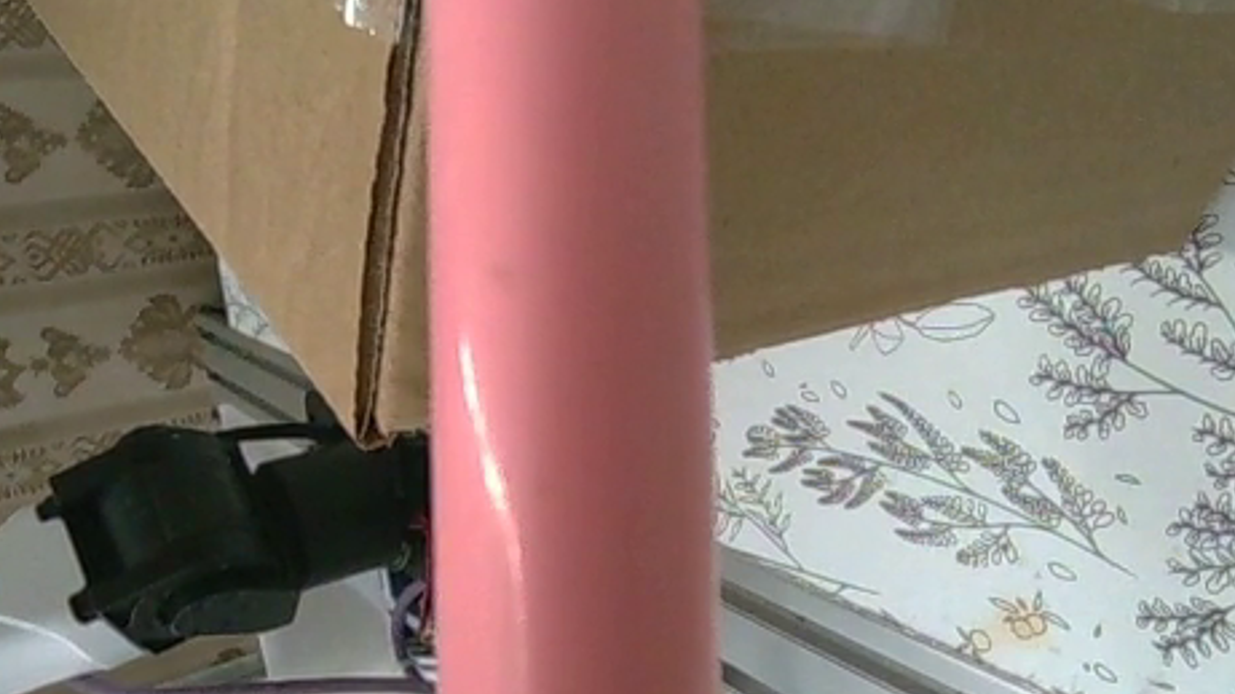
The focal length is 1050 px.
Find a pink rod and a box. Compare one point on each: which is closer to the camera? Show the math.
Pink rod: pixel (571, 285), depth ≈ 4.4 cm
Box: pixel (1000, 60), depth ≈ 12.5 cm
Depths: 4.4 < 12.5
Closer: pink rod
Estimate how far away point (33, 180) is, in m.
0.668
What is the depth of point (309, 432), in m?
0.504
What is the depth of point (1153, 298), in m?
0.199
